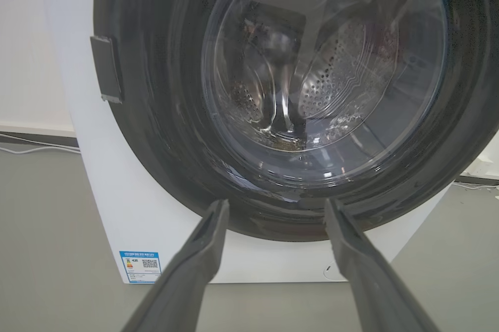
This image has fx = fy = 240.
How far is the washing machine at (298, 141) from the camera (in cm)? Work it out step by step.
Actual span ≈ 53.4 cm
Opposite edges: (78, 141), (487, 141)
Span in pixels = 487 - 78 = 409 px
Depth = focal length * actual span / span in pixels = 240 * 53.4 / 409 = 31.3 cm
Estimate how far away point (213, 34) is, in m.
0.25
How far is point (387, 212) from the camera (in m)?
0.38
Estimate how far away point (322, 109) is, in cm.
36.1
